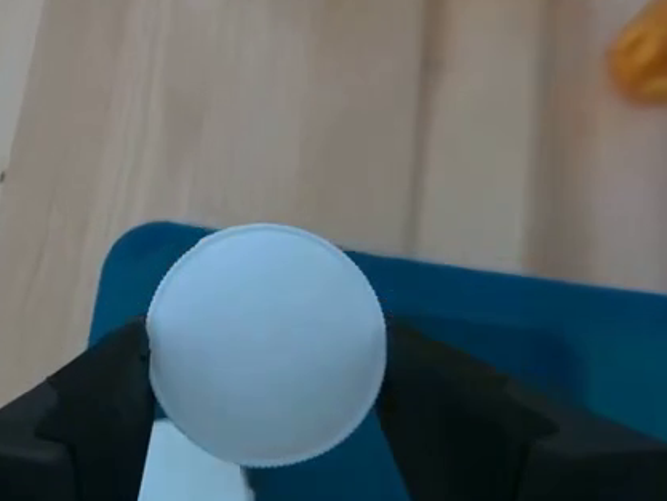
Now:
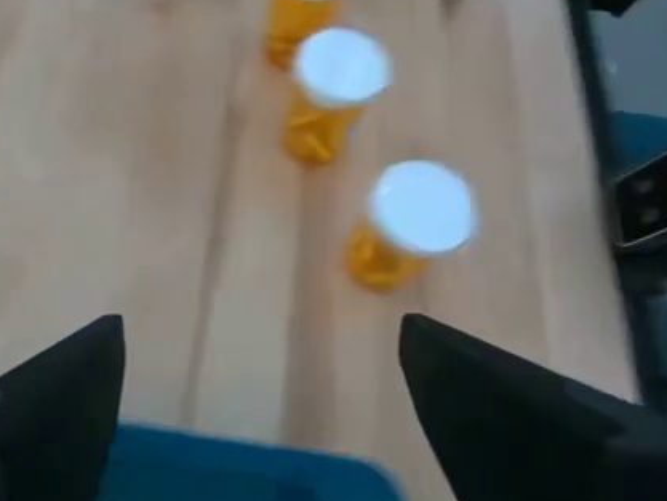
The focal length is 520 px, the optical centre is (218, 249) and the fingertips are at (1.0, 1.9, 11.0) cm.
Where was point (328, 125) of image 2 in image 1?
out of view
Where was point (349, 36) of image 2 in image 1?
out of view
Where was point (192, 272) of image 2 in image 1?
[405, 95]
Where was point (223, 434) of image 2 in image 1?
[456, 263]
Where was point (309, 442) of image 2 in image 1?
[560, 278]
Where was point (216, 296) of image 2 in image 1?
[436, 120]
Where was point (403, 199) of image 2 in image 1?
out of view
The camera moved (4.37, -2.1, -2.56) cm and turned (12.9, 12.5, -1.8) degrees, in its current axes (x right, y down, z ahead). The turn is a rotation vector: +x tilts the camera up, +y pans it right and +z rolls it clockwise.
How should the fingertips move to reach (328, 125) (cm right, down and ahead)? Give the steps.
In image 1: out of view, so can't triangulate
Depth by eye ≈ 27.4 cm
Right of the camera = (x - centre x) * depth / focal length = (328 - 218) * 27.4 / 520 = 5.8 cm
Down from the camera = (y - centre y) * depth / focal length = (125 - 249) * 27.4 / 520 = -6.5 cm
Offset = (right, down, depth) - fingertips = (5.8, -6.5, 27.4) - (1.0, 1.9, 11.0) = (4.8, -8.4, 16.4) cm
Is that point where the fingertips would close? no
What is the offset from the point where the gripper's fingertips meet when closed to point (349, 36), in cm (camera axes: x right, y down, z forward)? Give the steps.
In image 1: out of view, so can't triangulate
Depth by eye ≈ 26.1 cm
Right of the camera = (x - centre x) * depth / focal length = (349 - 218) * 26.1 / 520 = 6.6 cm
Down from the camera = (y - centre y) * depth / focal length = (36 - 249) * 26.1 / 520 = -10.7 cm
Offset = (right, down, depth) - fingertips = (6.6, -10.7, 26.1) - (1.0, 1.9, 11.0) = (5.6, -12.6, 15.1) cm
Is that point where the fingertips would close? no
